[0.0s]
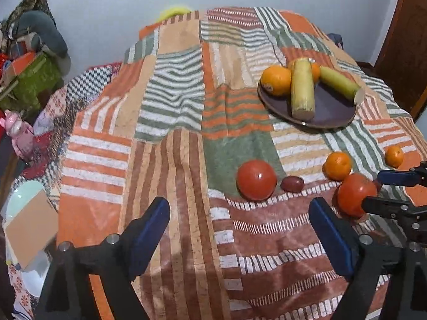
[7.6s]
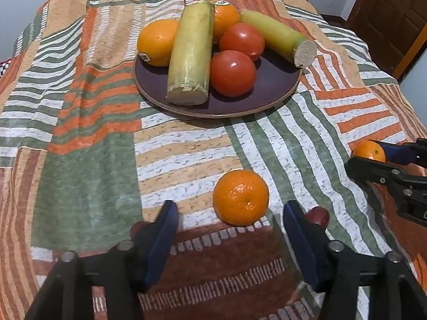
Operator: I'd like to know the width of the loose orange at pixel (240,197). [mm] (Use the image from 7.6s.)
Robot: 36
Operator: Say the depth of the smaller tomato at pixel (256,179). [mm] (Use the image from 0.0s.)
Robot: 202
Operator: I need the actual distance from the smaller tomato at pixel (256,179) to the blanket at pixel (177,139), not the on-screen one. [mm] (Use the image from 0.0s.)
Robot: 116
